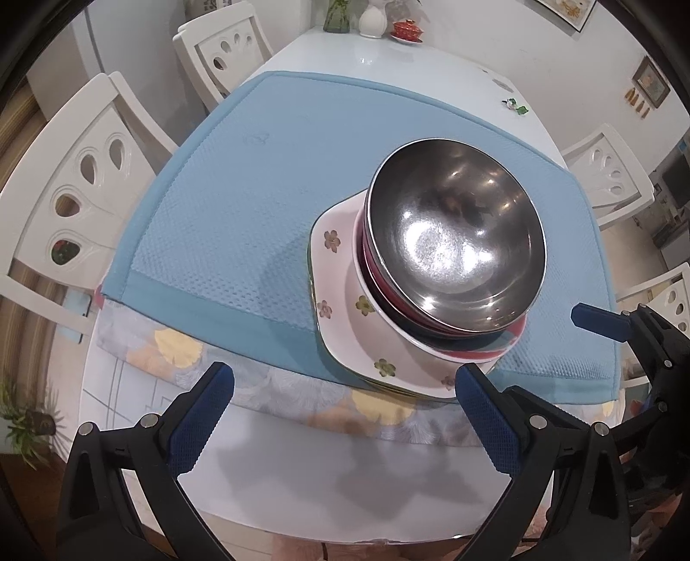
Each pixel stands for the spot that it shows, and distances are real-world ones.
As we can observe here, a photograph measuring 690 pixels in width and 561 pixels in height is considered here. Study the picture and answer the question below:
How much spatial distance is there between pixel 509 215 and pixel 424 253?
6.1 centimetres

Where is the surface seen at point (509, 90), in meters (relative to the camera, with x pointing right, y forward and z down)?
(0.574, 0.582, -0.680)

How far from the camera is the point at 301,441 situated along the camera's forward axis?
0.598 ft

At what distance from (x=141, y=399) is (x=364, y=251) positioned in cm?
23.2

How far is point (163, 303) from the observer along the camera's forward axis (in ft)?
0.680

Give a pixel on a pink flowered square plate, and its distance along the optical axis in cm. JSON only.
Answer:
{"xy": [345, 311], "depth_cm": 18.9}

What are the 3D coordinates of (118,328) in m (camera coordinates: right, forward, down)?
(-0.222, 0.191, 0.040)

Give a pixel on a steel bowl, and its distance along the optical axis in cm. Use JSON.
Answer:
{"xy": [453, 242], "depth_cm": 14.6}

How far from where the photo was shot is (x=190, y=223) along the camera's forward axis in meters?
0.243

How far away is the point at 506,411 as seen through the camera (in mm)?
67

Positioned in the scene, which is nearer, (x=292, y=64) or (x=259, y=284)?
(x=259, y=284)

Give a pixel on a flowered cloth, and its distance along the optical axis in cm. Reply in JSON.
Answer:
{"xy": [302, 397], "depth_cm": 19.6}

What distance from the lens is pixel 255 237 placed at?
24.4 cm

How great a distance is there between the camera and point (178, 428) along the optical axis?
0.062 metres

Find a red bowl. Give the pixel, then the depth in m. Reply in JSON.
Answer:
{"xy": [370, 266], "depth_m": 0.126}

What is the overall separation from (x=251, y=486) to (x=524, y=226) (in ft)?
0.887

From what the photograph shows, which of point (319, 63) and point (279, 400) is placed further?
point (319, 63)

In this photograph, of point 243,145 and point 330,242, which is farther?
point 243,145

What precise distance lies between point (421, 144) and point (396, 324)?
100 mm

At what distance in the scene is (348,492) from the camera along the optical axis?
0.168 metres

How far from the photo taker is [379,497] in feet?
0.551

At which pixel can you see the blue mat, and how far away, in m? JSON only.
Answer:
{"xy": [242, 190], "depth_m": 0.264}

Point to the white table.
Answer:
(388, 56)
